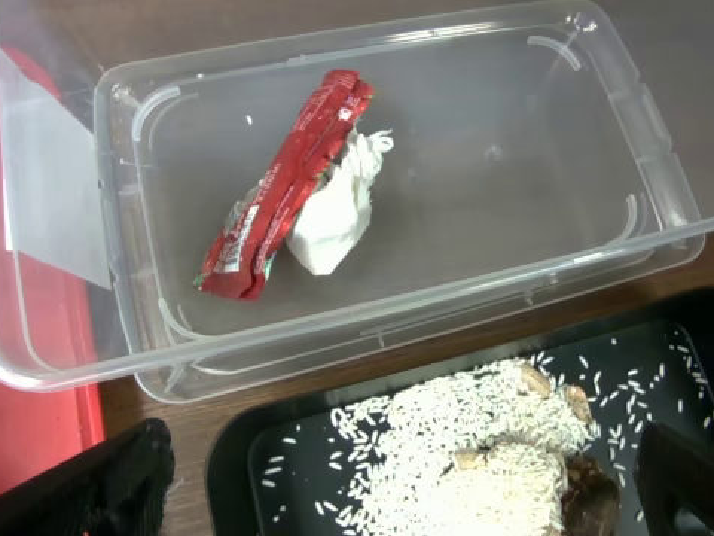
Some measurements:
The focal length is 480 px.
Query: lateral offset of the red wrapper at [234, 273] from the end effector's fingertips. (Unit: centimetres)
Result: Left 7.4cm
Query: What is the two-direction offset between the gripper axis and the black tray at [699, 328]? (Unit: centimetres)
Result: Right 16.1cm, then down 6.9cm
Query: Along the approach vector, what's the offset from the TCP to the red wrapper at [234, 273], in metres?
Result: About 0.116m
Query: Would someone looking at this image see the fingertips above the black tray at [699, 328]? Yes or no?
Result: No
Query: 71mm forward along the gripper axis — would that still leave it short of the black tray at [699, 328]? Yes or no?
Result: Yes
